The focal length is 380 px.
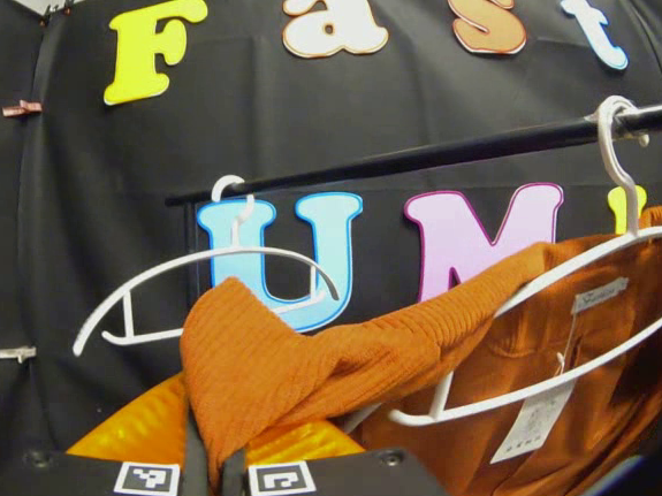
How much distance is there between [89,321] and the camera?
0.902 ft

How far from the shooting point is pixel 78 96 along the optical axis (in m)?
0.74

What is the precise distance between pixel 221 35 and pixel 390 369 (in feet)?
2.98

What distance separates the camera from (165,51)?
0.73 meters

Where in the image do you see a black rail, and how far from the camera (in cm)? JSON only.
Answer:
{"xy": [515, 142], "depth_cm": 21.3}

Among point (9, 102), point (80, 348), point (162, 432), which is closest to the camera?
point (162, 432)

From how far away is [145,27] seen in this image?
73.6cm

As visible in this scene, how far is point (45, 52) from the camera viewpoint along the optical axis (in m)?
0.75

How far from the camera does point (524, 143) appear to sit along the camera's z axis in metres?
0.21

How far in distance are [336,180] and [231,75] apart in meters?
0.60

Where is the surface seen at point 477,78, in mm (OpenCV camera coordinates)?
(352, -387, 689)

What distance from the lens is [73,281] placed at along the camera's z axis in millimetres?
721

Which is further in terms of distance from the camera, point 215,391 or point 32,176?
point 32,176

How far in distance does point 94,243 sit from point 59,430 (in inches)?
24.32

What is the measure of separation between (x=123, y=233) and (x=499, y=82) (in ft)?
3.07

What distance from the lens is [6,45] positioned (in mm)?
595

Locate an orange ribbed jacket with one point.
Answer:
[352, 358]

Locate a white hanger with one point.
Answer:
(584, 295)

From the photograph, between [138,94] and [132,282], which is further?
[138,94]

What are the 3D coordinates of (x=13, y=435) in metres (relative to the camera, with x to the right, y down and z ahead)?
(-0.701, 0.594, 0.547)
